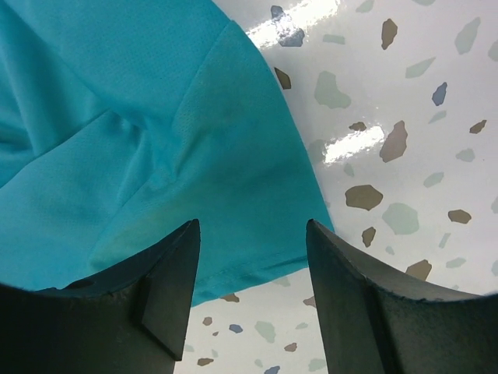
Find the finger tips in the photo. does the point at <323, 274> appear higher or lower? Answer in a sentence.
In the photo, the point at <323, 274> appears lower than the finger tips.
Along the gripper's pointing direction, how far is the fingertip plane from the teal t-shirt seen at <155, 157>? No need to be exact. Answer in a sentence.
In the gripper's forward direction, the gap from the tips to the teal t-shirt seen at <155, 157> measures 4 cm.
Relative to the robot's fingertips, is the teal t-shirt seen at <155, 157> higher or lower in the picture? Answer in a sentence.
The teal t-shirt seen at <155, 157> is higher in the picture.
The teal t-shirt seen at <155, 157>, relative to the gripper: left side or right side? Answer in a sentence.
For alignment with the teal t-shirt seen at <155, 157>, the direction of travel is left.
